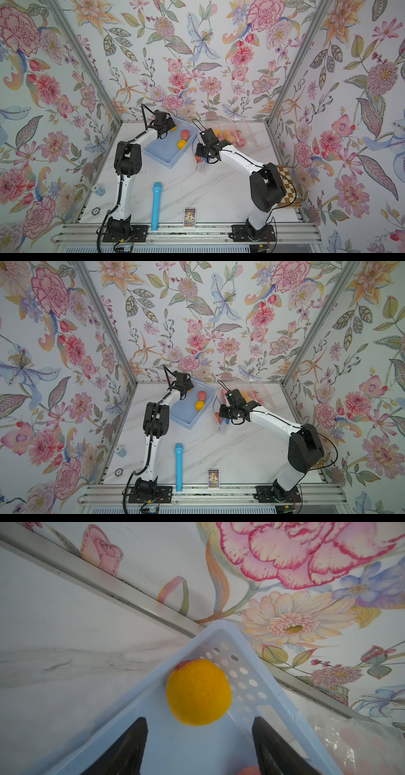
What distance is the yellow-orange fruit at pixel (198, 691) from the camera at? Tell me briefly.
Answer:
Estimated at 11.8 cm.
Please estimate how far pixel (357, 559) lies from pixel (150, 588). Tell me briefly.
Answer:
That's roughly 23.1 cm.
Please determine how far apart the yellow-orange fruit at pixel (198, 691) and pixel (287, 684) are. Tell me briefly.
Answer:
Around 25.2 cm.
Taking 6 cm as the threshold, is pixel (49, 701) beyond it from the camera? Answer yes or no.
Answer:
Yes.
For my depth test, please say which of pixel (93, 557) and pixel (75, 764) is the farther object. Tell me briefly.
Answer:
Pixel (93, 557) lies farther out.
Work out how far pixel (75, 764) is from pixel (93, 557). Tell me briefly.
Answer:
Estimated: 21.5 cm.
